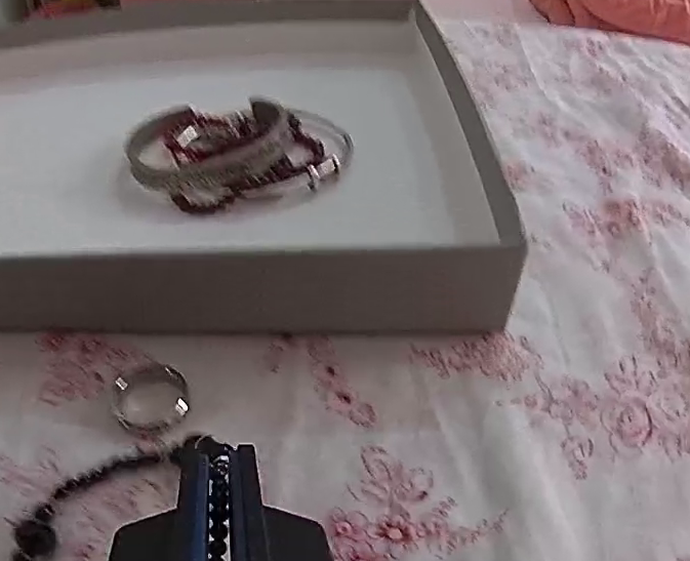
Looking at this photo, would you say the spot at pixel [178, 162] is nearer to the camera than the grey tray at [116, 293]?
no
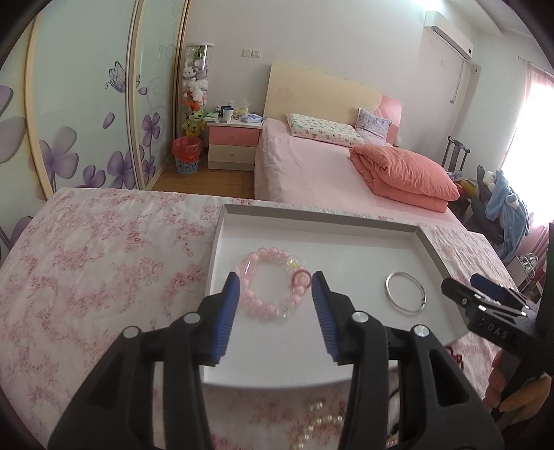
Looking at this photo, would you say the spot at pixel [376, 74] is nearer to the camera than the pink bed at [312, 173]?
no
